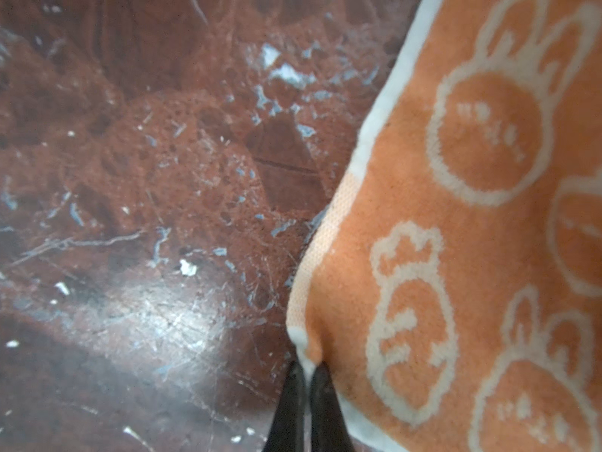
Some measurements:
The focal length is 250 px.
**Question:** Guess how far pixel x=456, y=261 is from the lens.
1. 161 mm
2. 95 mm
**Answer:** 2

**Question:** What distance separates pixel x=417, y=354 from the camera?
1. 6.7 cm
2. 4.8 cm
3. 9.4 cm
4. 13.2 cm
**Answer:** 3

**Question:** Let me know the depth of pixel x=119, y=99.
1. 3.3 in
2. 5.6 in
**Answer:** 1

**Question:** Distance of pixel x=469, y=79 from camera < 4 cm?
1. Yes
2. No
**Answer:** 2

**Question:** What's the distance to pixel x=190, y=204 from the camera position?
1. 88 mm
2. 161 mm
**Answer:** 1

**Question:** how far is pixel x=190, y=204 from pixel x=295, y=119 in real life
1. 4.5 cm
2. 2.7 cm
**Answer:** 1

